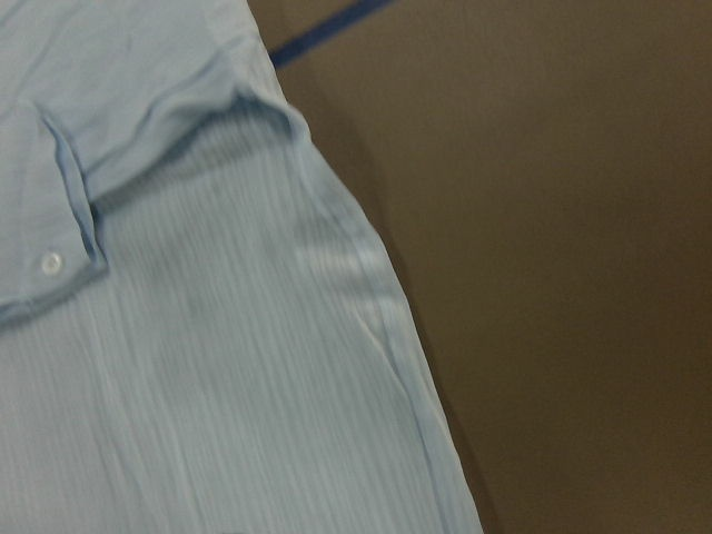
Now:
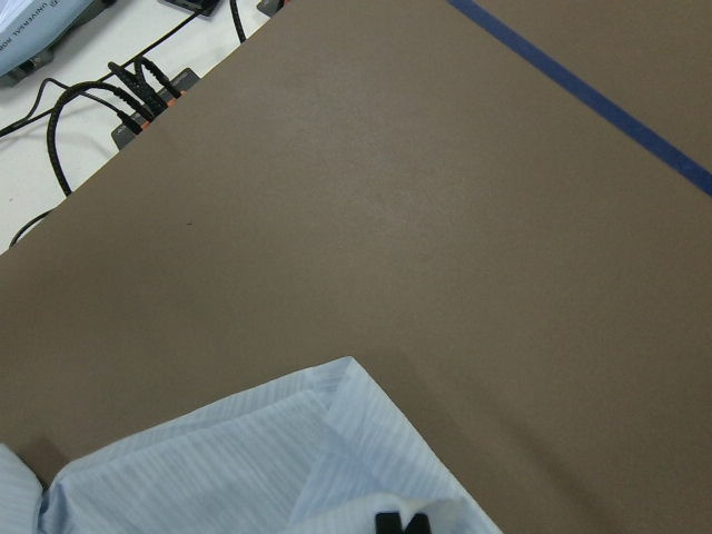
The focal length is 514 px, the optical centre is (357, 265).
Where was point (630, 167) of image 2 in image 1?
out of view
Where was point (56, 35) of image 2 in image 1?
out of view
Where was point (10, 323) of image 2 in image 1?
out of view
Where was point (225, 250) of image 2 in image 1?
out of view
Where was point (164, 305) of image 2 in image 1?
out of view
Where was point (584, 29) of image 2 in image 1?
out of view
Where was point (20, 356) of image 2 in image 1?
out of view
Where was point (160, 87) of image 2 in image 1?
out of view
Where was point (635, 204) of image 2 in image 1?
out of view
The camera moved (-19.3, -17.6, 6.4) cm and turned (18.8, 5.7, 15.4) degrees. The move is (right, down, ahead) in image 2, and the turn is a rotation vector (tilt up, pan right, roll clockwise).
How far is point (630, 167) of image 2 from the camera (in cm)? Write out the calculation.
Match in image 1: out of view, so can't triangulate
Depth: about 26.7 cm
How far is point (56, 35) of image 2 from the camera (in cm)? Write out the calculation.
Match in image 1: out of view, so can't triangulate
Depth: about 50.2 cm
